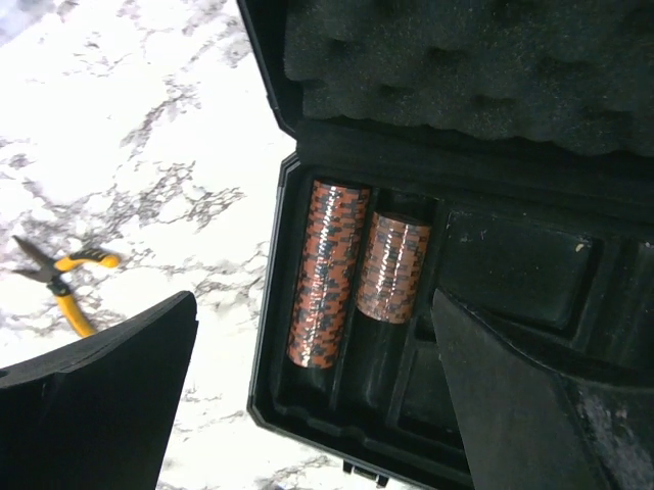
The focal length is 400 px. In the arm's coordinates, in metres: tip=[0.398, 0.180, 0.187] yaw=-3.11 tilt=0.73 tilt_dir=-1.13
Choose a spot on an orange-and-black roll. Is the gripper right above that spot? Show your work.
Orange-and-black roll: at (337, 209)
Going straight down, the gripper lands at: (384, 240)
Error right in the picture ~ -0.031 m
Error up in the picture ~ 0.019 m
Picture right, in the arm's axes = (cos(yaw), sin(yaw)) = (cos(-3.11), sin(-3.11)) = (-1.000, -0.032)
Picture up, in the arm's axes = (-sin(yaw), cos(yaw)) = (0.032, -1.000)
Move = error right * picture right + error up * picture up = -0.031 * (-1.000, -0.032) + 0.019 * (0.032, -1.000) = (0.032, -0.018) m
Target = tip + move = (0.398, 0.180) + (0.032, -0.018) = (0.430, 0.162) m
Length of the move = sqrt(0.032**2 + (-0.018)**2) = 0.037 m
Lined up (within 0.02 m)? 0.037 >= 0.02, so no
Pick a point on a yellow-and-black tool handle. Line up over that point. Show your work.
Yellow-and-black tool handle: at (96, 255)
Going straight down, the gripper lands at: (384, 240)
Error right in the picture ~ -0.296 m
Error up in the picture ~ -0.037 m
Picture right, in the arm's axes = (cos(yaw), sin(yaw)) = (cos(-3.11), sin(-3.11)) = (-1.000, -0.032)
Picture up, in the arm's axes = (-sin(yaw), cos(yaw)) = (0.032, -1.000)
Move = error right * picture right + error up * picture up = -0.296 * (-1.000, -0.032) + (-0.037) * (0.032, -1.000) = (0.295, 0.046) m
Target = tip + move = (0.398, 0.180) + (0.295, 0.046) = (0.693, 0.226) m
Length of the move = sqrt(0.295**2 + 0.046**2) = 0.299 m
Lined up before moving (within 0.02 m)? 0.299 >= 0.02, so no
